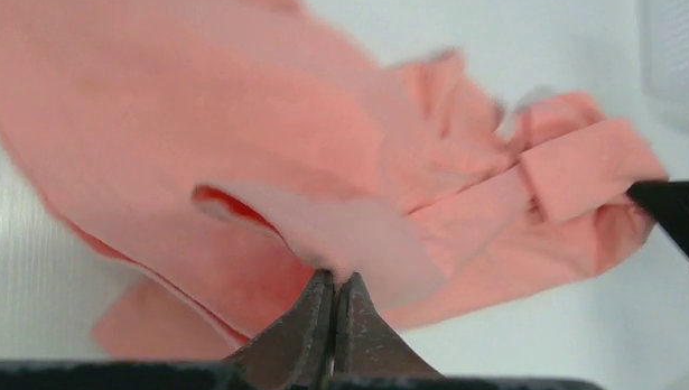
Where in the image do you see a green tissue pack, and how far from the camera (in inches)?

I don't see any green tissue pack in this image.

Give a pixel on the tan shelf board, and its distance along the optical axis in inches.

I don't see the tan shelf board anywhere in the frame.

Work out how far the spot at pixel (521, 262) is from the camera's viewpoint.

16 in from the camera.

